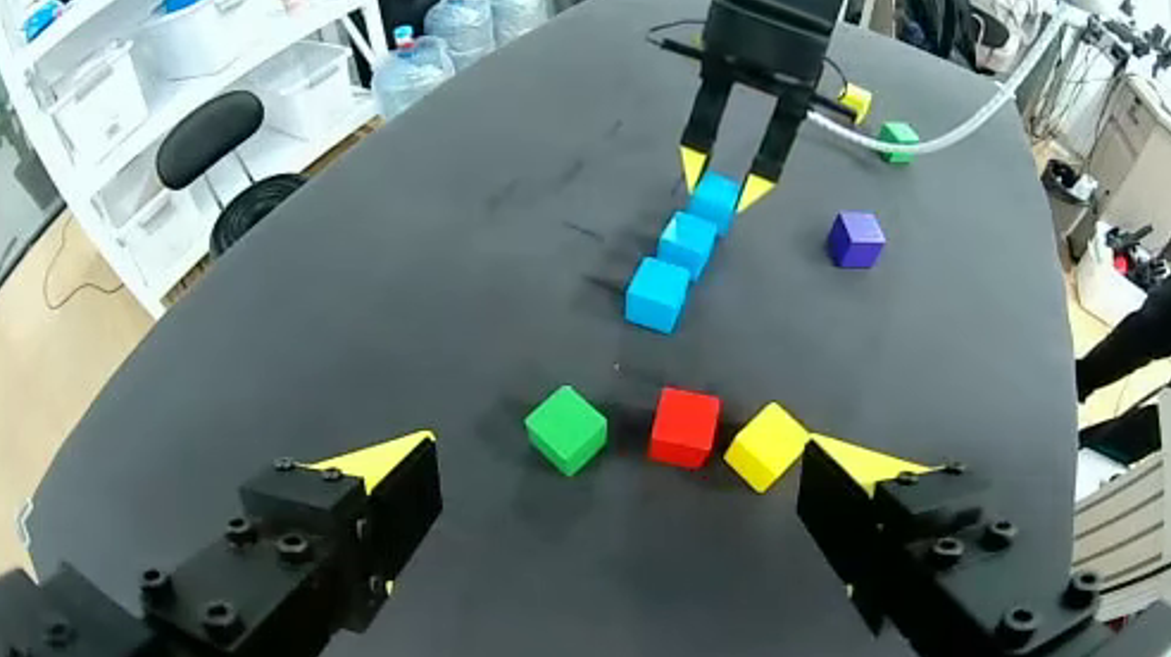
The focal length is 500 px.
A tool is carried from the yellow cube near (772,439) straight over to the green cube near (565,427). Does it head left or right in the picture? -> Left.
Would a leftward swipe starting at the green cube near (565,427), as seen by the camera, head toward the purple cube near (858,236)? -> No.
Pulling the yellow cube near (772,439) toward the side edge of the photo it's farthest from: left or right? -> Left.
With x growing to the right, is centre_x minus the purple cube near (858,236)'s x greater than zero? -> No.
